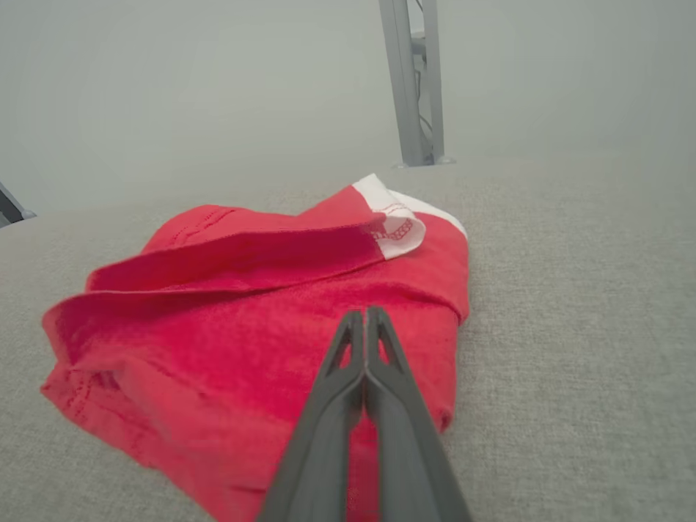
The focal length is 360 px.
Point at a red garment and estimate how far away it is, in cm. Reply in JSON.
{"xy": [191, 337], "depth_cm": 13.2}
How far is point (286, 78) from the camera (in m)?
0.551
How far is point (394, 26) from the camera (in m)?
0.483
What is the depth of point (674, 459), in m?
0.111
